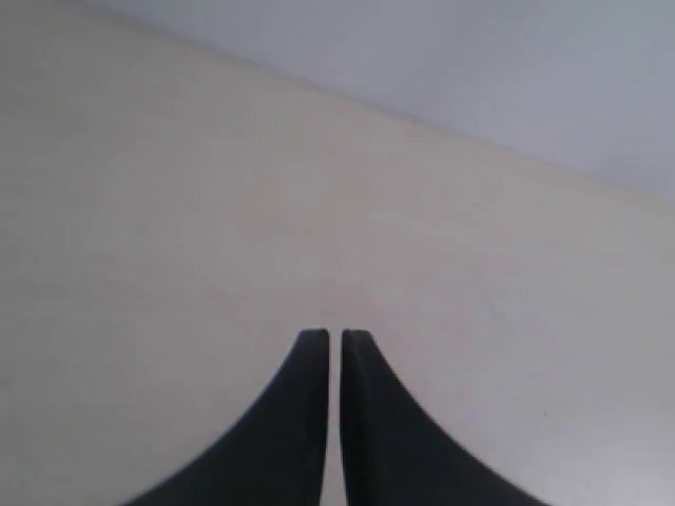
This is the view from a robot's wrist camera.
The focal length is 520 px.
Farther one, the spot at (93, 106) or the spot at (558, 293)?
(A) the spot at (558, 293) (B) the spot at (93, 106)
(A)
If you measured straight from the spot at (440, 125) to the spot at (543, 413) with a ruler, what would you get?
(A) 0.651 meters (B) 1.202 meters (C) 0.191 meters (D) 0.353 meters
(D)
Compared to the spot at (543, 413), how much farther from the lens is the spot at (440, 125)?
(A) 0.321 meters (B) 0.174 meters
(B)
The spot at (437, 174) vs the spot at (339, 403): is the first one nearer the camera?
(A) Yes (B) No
(B)
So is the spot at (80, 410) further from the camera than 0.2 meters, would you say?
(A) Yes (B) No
(A)
